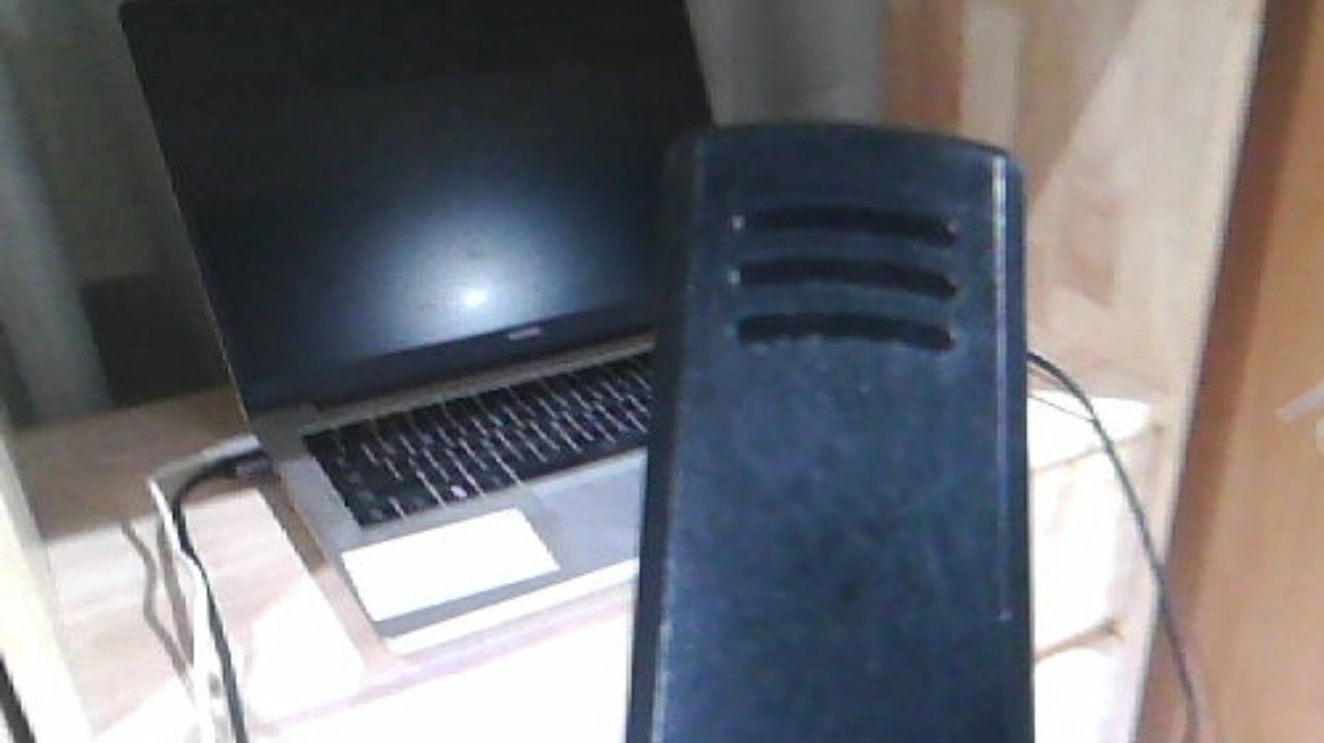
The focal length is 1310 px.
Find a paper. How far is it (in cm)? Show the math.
Position in the image: (409, 574)
Edge pixels: (356, 588), (537, 537)
Apparent span = √((537 − 356)² + (588 − 537)²) = 188 px
True span ≈ 8.3 cm
Distance from the camera = focal length × true span ÷ apparent span = 1310 × 8.3 ÷ 188 = 57.8 cm
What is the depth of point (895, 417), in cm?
10.4
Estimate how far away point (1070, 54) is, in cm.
76.5
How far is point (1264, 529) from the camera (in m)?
0.881
